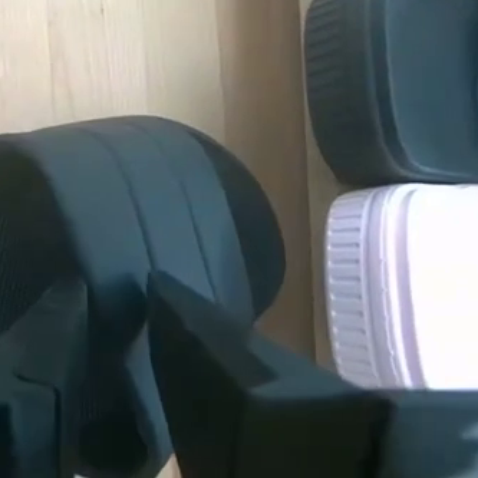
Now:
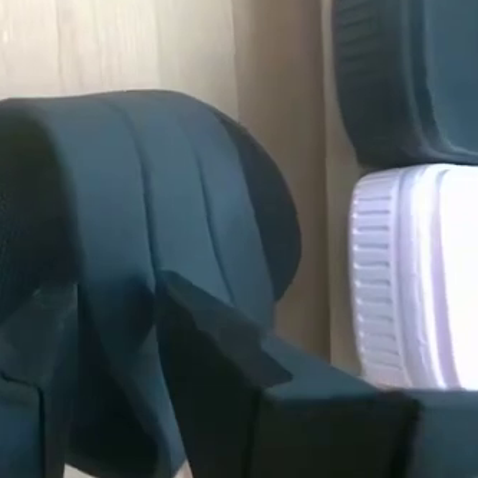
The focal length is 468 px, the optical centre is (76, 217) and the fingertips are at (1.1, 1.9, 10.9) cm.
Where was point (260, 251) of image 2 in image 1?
[242, 264]
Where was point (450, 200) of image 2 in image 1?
[417, 218]
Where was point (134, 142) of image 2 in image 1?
[118, 167]
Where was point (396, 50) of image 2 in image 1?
[362, 77]
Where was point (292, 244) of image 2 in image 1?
[276, 260]
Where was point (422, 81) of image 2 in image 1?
[387, 104]
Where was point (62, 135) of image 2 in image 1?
[51, 163]
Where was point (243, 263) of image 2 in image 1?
[227, 274]
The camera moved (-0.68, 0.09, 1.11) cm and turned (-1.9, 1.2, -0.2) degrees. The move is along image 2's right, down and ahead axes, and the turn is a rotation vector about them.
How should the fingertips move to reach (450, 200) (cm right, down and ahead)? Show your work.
Same point in image 1: (417, 218)
Lens distortion: small
With the camera's turn undone = (417, 218) rotated by (1.9, -1.2, 0.2) degrees = (402, 204)
Shift in x = 402 - 450 = -48 px
Pixels from centre = 402 - 76 = 326 px
Depth = (focal length * move right - pixels from centre * move ahead) / shift = (468 * (-0.68) - 326 * 1.11) / (-48) = (-318.24 - 361.86) / (-48) = -680.1 / (-48) = 14.2 cm
Right of the camera: about 11.5 cm
Down from the camera: about -0.5 cm
Offset = (right, down, depth) - fingertips = (11.5, -0.5, 14.2) - (1.1, 1.9, 10.9) = (10.4, -2.4, 3.3) cm
Is that point where the fingertips would close? no
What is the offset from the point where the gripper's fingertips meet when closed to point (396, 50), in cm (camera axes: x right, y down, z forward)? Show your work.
Same point in image 1: (362, 77)
Lens distortion: small
With the camera's turn undone = (362, 77) rotated by (1.9, -1.2, 0.2) degrees = (352, 63)
Shift in x = 352 - 396 = -44 px
Pixels from centre = 352 - 76 = 276 px
Depth = (focal length * move right - pixels from centre * move ahead) / shift = (468 * (-0.68) - 276 * 1.11) / (-44) = (-318.24 - 306.36) / (-44) = -624.6 / (-44) = 14.2 cm
Right of the camera: about 9.9 cm
Down from the camera: about -5.1 cm
Offset = (right, down, depth) - fingertips = (9.9, -5.1, 14.2) - (1.1, 1.9, 10.9) = (8.8, -7.0, 3.3) cm
Is that point where the fingertips would close? no
